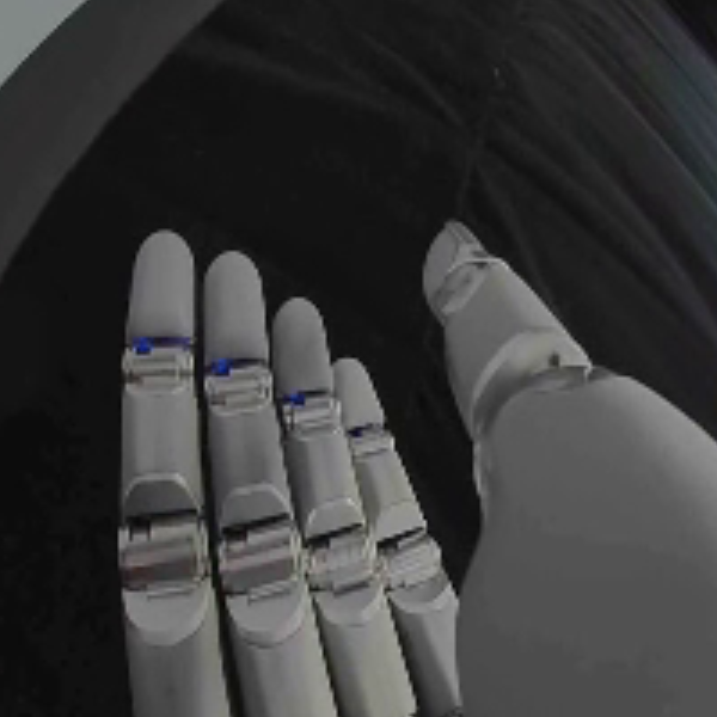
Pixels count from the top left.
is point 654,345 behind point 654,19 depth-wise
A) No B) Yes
A)
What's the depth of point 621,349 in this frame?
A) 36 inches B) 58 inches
A)
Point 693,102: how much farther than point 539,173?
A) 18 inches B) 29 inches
B)
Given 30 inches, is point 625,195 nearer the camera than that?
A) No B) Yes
A)
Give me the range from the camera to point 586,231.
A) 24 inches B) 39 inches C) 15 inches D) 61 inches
B)
